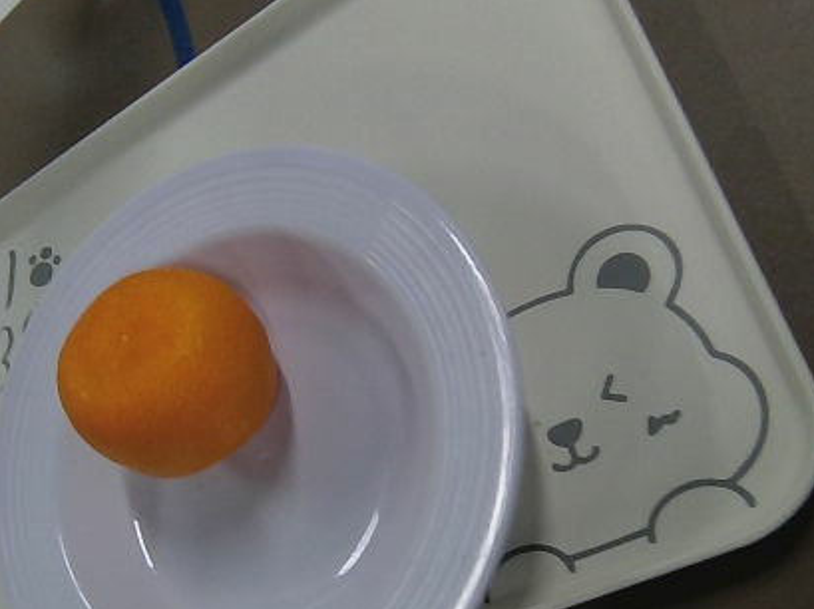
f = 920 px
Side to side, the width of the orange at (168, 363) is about 6.7 cm.
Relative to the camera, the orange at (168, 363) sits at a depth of 28.5 cm.
